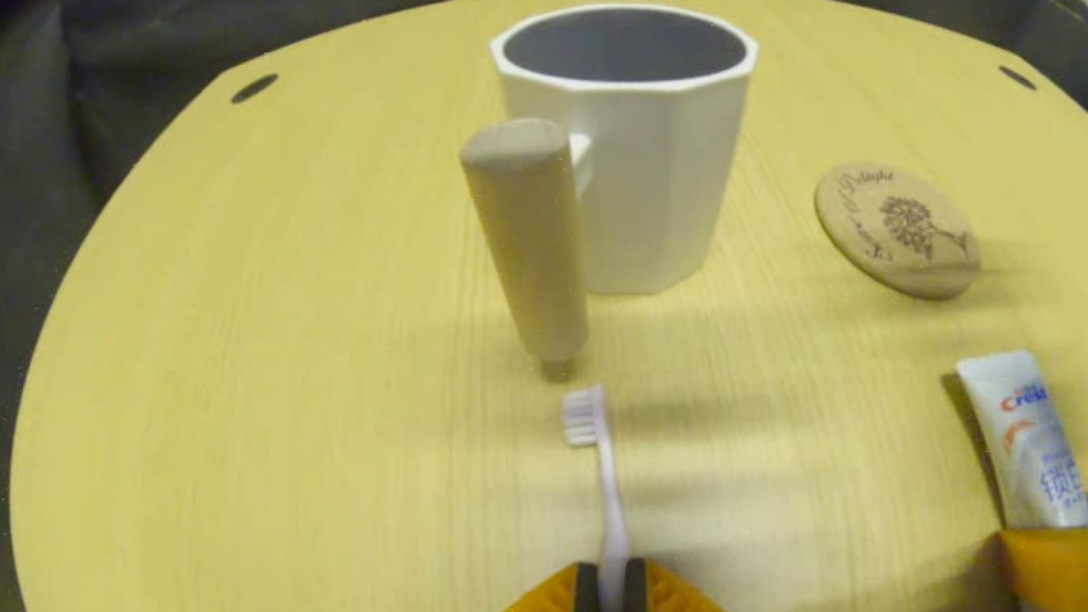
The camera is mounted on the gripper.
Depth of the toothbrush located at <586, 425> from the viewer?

Roughly 17.4 cm

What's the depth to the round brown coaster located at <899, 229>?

Roughly 20.5 cm

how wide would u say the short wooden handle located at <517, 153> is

Roughly 2.2 cm

